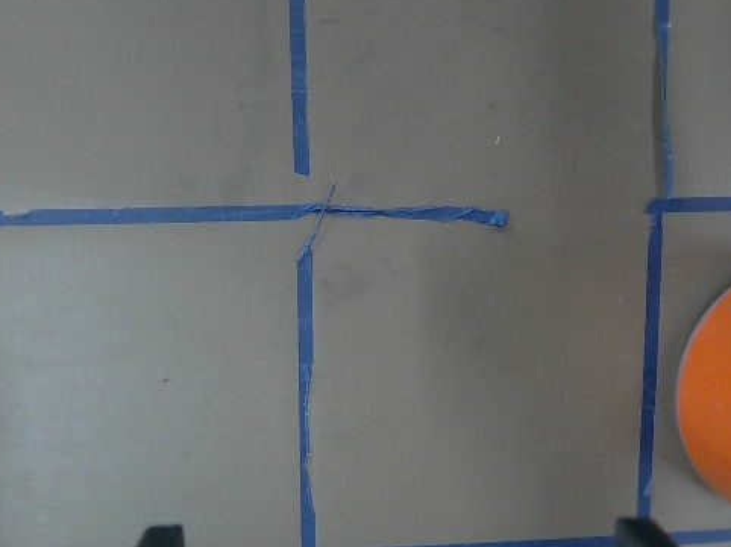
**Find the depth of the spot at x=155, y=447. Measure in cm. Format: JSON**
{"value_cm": 46.1}

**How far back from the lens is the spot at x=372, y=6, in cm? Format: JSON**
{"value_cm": 44.6}

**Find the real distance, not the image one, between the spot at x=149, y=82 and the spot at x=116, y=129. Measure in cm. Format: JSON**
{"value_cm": 3.6}

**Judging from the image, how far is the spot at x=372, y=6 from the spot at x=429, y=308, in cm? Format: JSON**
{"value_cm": 19.7}

